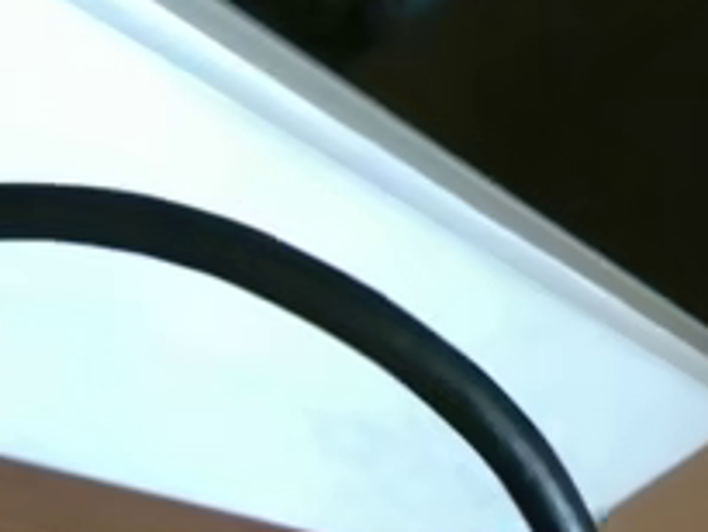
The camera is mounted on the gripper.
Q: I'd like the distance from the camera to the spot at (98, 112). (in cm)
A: 66.4 cm
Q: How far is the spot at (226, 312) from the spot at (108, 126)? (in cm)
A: 18.6 cm
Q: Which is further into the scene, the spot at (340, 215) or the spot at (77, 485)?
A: the spot at (77, 485)
